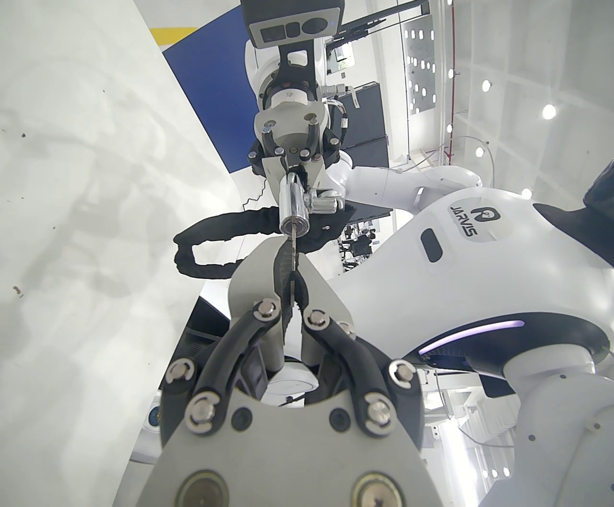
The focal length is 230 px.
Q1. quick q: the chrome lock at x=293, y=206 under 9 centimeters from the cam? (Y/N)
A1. N

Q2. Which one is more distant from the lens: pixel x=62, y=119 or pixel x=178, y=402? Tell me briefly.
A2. Pixel x=62, y=119 lies farther out.

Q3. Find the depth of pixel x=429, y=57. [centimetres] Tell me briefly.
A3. Roughly 471 centimeters.

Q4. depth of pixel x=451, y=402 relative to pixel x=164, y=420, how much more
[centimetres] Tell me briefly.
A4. 446 centimeters.

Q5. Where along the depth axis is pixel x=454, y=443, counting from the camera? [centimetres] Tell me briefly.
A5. It's 411 centimeters away.

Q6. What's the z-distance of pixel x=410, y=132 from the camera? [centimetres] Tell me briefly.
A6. That's 571 centimeters.

